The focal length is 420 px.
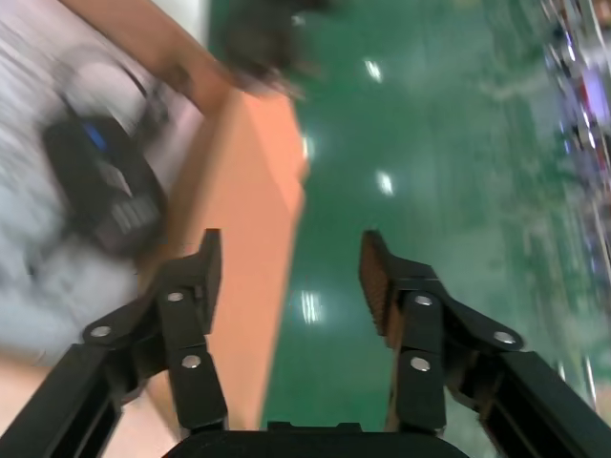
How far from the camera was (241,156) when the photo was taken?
348 millimetres

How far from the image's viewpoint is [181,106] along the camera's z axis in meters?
0.329

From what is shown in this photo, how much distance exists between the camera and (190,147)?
0.330 meters

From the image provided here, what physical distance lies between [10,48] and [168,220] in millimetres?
146

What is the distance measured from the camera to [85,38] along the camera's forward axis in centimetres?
28.1

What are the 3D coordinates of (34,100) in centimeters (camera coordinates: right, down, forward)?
(-17.2, -8.2, 24.9)

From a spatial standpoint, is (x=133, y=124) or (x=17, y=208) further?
(x=133, y=124)

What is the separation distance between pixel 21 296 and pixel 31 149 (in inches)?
3.55

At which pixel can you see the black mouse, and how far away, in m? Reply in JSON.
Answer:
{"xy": [106, 197], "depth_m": 0.249}

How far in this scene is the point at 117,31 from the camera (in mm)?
291

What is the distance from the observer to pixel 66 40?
271 mm

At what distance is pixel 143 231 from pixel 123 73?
12.5cm

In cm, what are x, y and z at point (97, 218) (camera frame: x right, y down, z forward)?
(-12.8, -0.6, 24.5)

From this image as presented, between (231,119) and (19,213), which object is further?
(231,119)

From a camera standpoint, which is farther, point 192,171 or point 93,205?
point 192,171

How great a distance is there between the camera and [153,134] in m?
0.305

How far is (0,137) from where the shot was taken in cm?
23.2

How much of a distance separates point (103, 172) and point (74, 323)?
95 millimetres
